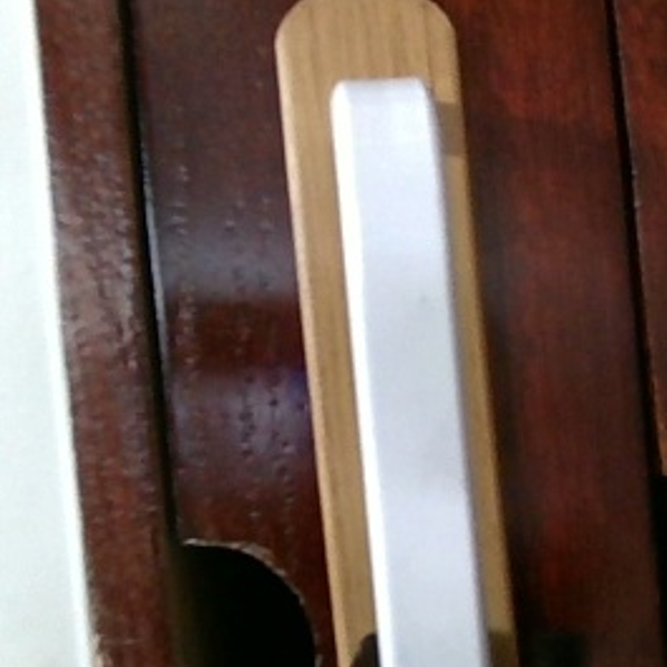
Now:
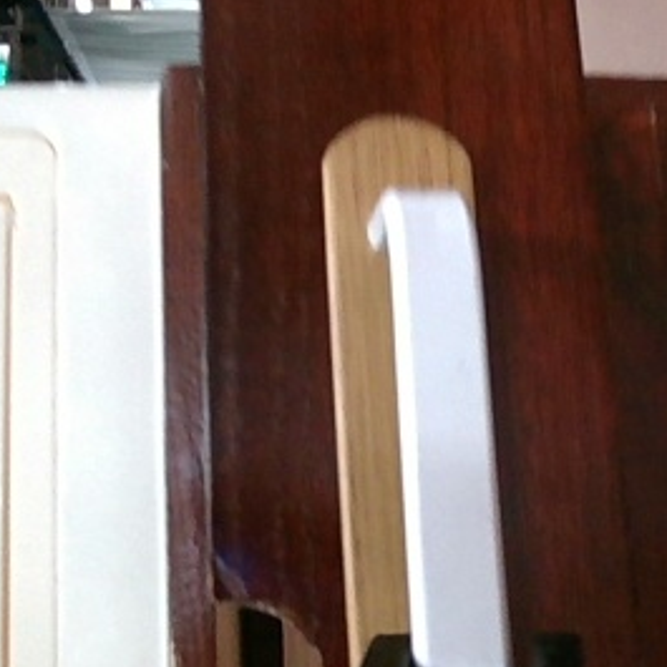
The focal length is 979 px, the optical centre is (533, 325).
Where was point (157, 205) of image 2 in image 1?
out of view
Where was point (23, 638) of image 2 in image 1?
out of view
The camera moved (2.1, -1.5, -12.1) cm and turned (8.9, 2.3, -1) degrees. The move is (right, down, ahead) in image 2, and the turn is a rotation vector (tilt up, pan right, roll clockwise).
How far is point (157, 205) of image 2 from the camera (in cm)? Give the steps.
In image 1: out of view, so can't triangulate
Depth: about 28.3 cm
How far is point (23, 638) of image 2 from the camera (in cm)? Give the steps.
In image 1: out of view, so can't triangulate
Depth: about 26.0 cm
